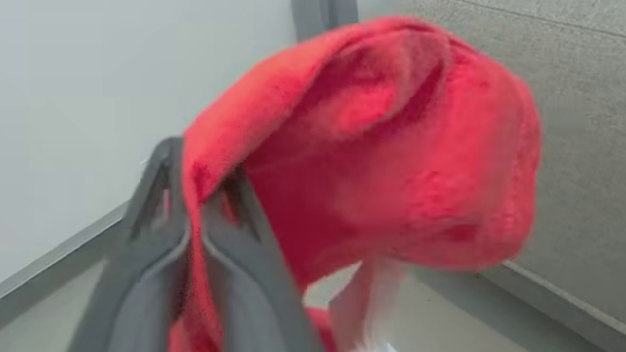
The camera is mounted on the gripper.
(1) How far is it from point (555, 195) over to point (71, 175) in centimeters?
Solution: approximately 46.6cm
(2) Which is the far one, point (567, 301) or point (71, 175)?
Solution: point (71, 175)
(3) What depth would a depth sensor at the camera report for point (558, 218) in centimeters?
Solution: approximately 46.3cm
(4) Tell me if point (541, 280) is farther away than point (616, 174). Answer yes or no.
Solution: yes
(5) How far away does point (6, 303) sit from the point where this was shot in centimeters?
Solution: approximately 67.2cm
